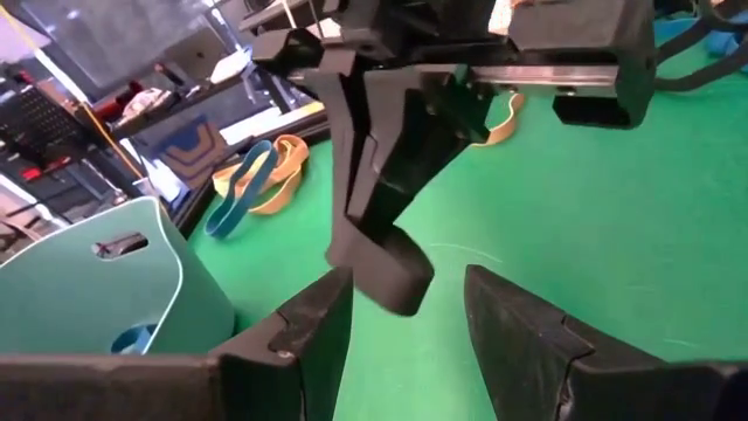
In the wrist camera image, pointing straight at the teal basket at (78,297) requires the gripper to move down.
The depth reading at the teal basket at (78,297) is 34 cm.
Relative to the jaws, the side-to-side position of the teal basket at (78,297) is 28 cm left.
